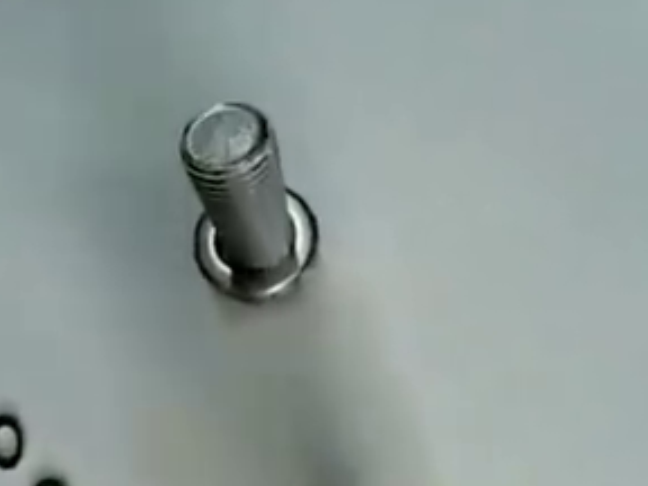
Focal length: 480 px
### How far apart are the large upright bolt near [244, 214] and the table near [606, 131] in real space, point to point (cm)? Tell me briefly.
Around 16.5 centimetres.

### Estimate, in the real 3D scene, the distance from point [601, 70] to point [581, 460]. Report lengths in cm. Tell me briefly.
~18.0 centimetres

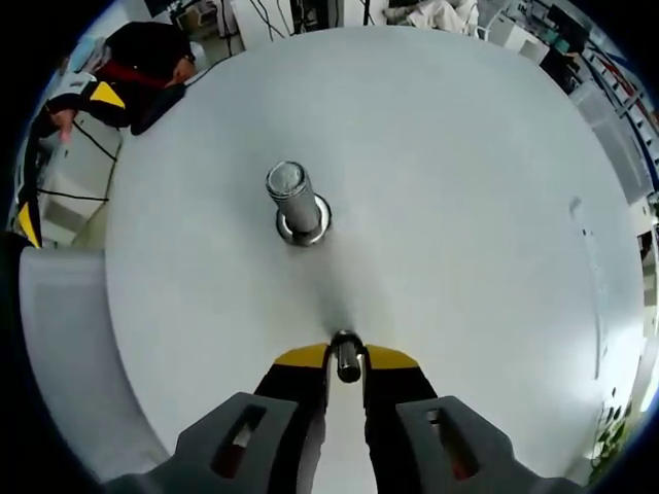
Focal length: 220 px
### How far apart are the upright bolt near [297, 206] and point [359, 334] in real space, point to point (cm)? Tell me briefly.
Around 9.2 centimetres.

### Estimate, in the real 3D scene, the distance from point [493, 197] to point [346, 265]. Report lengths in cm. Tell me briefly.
~14.9 centimetres

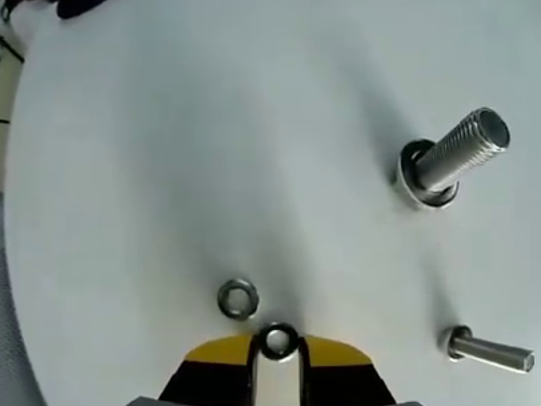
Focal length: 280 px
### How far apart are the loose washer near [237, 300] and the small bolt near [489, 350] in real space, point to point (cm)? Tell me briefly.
Around 12.5 centimetres.

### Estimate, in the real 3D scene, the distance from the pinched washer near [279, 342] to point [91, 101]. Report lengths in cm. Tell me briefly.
~19.4 centimetres

